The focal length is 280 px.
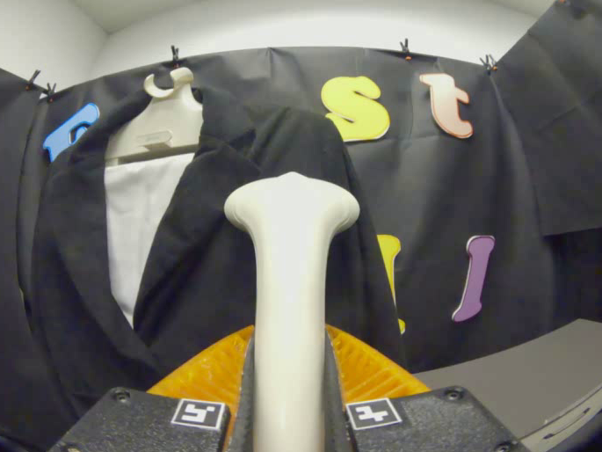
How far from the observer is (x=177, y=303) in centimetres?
23.2

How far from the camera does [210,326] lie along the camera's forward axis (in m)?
0.23

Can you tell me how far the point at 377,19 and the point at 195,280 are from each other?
1.21 m

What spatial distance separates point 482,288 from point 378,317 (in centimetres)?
70.1

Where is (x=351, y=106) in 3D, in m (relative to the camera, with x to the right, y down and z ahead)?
(0.145, -0.386, 0.730)

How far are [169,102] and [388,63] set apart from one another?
31.51 inches

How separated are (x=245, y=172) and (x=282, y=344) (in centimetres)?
19.1

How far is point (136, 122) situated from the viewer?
0.914 ft

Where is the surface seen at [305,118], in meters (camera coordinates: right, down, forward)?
(0.006, -0.140, 0.301)

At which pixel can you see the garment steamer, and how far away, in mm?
[290, 308], 124 mm

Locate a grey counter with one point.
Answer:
(549, 374)

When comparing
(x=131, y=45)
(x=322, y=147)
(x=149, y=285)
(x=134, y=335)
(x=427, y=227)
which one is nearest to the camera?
(x=134, y=335)

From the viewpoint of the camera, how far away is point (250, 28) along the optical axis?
2.697 ft

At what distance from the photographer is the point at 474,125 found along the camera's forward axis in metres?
0.74

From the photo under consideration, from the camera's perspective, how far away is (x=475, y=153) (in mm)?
737

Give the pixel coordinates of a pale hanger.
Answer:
(160, 127)

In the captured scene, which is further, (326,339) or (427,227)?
(427,227)

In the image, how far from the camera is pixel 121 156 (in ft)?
0.86

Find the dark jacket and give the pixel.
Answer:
(215, 246)

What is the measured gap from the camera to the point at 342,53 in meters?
0.76

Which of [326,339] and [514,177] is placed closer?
[326,339]
